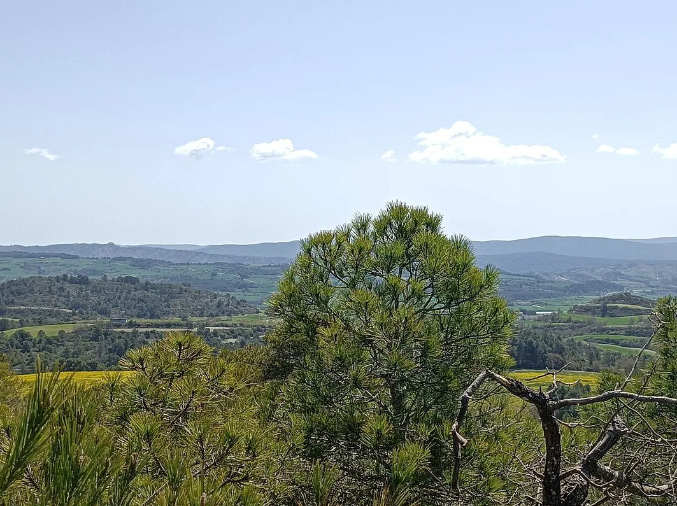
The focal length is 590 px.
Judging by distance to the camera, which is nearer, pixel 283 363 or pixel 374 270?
pixel 374 270

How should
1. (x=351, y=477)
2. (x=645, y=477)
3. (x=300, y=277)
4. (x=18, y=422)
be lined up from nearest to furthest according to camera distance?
(x=18, y=422) < (x=645, y=477) < (x=351, y=477) < (x=300, y=277)

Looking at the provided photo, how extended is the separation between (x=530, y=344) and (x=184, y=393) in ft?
131

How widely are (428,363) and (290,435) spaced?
5.25 ft

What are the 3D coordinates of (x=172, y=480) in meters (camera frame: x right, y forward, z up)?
(-0.58, 2.39, -0.82)

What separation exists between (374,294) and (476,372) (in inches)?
54.8

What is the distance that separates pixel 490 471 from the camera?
18.4ft

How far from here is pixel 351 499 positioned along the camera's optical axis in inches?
237

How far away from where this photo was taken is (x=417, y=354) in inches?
253

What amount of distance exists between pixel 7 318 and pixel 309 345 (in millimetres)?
74711

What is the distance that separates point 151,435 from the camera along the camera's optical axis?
4.74 metres

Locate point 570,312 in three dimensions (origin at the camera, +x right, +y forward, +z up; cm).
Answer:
(2924, 7112, -739)

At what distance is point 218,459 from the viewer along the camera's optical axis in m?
4.30

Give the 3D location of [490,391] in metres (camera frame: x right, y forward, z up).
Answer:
(1.73, 6.56, -1.52)

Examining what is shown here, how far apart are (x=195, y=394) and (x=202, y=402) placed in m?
0.12

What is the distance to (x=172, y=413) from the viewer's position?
5.57m

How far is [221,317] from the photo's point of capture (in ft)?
269

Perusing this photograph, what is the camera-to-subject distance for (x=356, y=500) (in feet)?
19.2

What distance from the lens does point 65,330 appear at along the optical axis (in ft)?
202

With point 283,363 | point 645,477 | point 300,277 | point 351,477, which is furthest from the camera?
point 283,363

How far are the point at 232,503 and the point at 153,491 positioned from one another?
41 centimetres

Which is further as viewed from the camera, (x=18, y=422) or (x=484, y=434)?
(x=484, y=434)

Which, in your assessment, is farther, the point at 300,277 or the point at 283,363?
the point at 283,363
